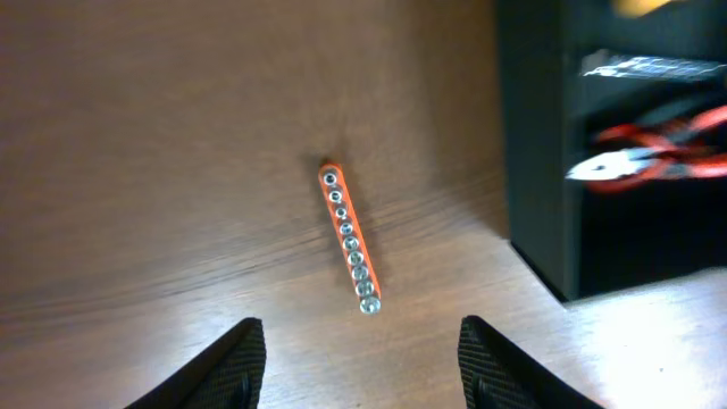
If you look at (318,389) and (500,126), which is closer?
(500,126)

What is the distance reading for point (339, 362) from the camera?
1.092 feet

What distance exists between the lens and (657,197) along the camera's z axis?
0.927 ft

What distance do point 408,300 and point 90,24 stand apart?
0.955 feet

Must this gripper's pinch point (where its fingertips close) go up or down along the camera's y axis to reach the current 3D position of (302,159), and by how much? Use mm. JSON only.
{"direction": "up", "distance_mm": 65}

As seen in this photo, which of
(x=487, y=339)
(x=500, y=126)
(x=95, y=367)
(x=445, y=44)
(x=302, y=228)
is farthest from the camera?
(x=95, y=367)

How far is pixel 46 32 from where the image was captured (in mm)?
220

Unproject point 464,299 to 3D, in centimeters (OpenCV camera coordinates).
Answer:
(8.4, 8.0, 31.3)

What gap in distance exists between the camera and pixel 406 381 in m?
0.346

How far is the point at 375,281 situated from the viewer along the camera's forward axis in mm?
293

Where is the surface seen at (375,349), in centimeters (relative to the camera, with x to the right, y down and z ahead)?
(1.0, 12.9, 32.9)

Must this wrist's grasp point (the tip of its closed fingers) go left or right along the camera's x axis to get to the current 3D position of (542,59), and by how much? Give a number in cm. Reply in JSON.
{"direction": "right", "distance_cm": 9.1}

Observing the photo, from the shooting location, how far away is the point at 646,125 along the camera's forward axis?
25.7 cm

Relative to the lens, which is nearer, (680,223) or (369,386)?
(680,223)

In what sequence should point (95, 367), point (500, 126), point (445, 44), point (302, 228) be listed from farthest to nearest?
point (95, 367)
point (302, 228)
point (500, 126)
point (445, 44)

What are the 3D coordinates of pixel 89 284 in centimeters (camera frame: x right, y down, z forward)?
(-21.8, 6.3, 28.8)

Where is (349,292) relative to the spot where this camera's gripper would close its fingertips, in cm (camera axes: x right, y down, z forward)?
(-1.2, 3.8, 20.9)

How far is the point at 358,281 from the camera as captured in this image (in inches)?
10.82

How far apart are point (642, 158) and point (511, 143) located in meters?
0.087

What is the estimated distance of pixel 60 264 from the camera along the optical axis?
0.280 m

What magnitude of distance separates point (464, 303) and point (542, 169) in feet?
0.486

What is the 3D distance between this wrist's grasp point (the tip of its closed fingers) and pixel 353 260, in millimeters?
177

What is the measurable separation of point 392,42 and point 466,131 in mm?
78

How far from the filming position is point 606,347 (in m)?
0.344

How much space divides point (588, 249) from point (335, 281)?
0.189 metres

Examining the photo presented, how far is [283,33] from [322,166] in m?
0.088
